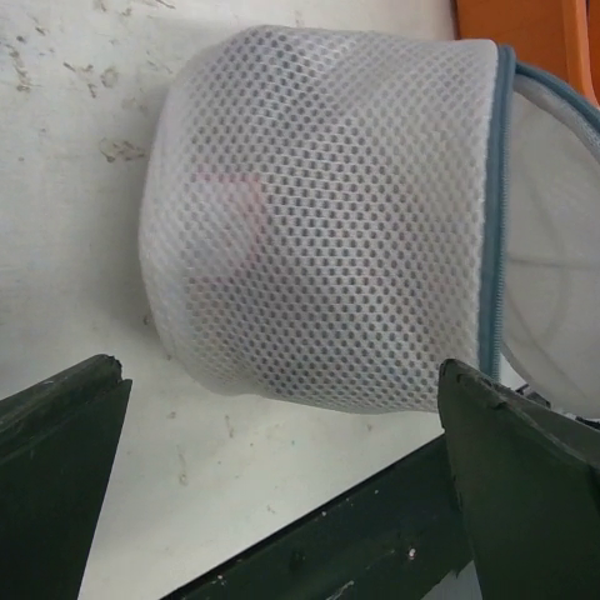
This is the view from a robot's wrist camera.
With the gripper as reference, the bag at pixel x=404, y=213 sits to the right.
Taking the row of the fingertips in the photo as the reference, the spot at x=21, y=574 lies below it.
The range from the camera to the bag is 17.1 cm.
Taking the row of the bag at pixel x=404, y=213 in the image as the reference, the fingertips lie below it.
